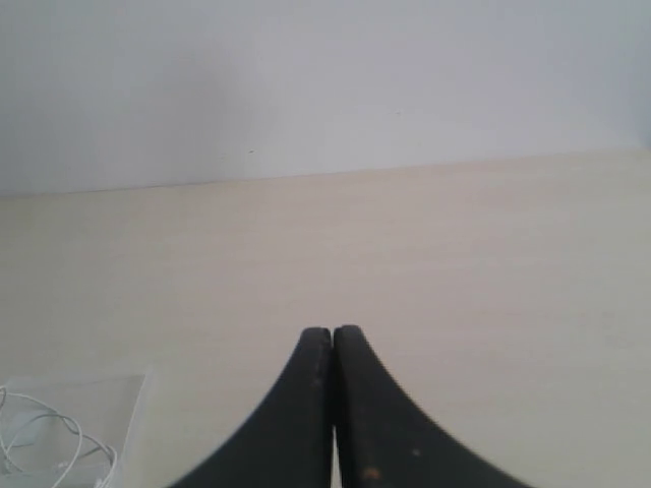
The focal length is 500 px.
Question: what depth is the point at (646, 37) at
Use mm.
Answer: 592 millimetres.

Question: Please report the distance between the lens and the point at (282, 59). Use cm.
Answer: 62 centimetres.

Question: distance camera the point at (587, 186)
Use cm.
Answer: 62 centimetres.

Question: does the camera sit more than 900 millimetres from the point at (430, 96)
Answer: Nope.

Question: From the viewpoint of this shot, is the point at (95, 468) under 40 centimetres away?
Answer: Yep.

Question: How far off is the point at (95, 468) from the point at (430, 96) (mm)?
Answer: 527 millimetres.

